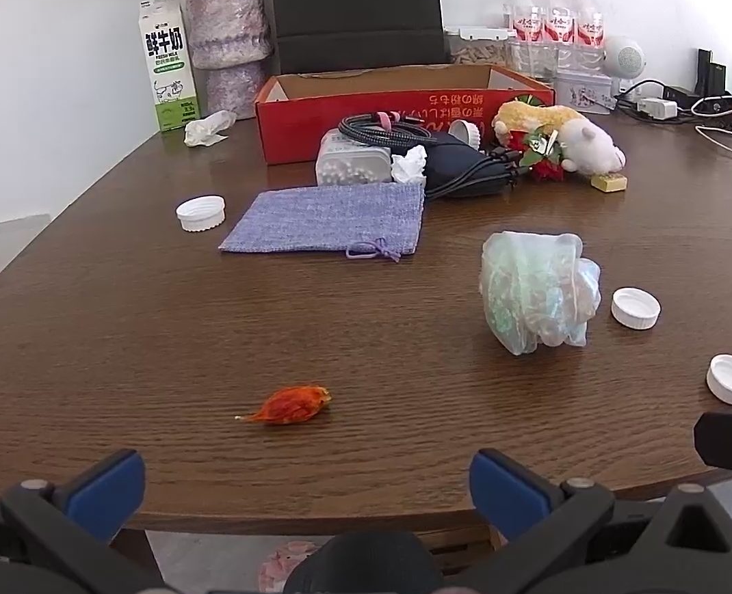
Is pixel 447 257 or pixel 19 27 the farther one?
pixel 19 27

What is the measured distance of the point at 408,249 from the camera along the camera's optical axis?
341 millimetres

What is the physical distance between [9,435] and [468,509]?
23.1cm

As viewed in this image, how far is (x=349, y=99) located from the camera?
50.3cm

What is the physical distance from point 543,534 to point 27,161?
1.17 meters

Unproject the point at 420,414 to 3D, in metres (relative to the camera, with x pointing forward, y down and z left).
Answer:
(0.224, 0.052, -0.025)

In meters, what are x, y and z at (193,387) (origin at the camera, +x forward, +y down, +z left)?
(0.246, 0.046, 0.087)

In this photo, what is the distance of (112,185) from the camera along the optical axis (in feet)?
1.83

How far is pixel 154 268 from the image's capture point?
14.05 inches

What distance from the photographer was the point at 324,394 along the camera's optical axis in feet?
0.74

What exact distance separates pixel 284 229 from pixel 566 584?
0.35m

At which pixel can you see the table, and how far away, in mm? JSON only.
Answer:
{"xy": [107, 335], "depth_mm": 288}

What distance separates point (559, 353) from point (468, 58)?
629 mm

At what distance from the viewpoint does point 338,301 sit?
0.30m

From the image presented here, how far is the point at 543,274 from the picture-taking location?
22.3cm

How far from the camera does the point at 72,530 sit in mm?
67

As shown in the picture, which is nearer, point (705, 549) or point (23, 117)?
point (705, 549)

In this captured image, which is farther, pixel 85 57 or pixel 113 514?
pixel 85 57
